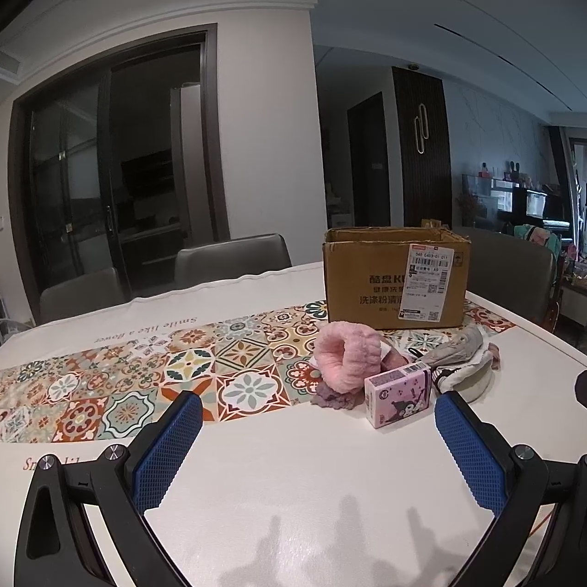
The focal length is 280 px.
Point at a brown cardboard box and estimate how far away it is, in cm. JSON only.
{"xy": [364, 260], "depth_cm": 41.4}
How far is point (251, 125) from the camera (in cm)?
130.0
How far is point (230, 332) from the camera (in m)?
0.51
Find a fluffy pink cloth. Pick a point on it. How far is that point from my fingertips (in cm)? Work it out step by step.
Where the fingertips would meet: at (318, 386), depth ≈ 13.1 cm
Fluffy pink cloth: at (354, 343), depth ≈ 28.8 cm
Ahead = object depth - fingertip depth = 28.8 - 13.1 = 15.7 cm
Right of the fingertips ≈ 3.6 cm
Down from the fingertips ≈ -0.3 cm
Distance = √(ahead² + right² + down²) = √(15.7² + 3.6² + (-0.3)²) = 16.1 cm
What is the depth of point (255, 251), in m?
0.85
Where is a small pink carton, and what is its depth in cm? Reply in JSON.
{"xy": [397, 393], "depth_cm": 26.8}
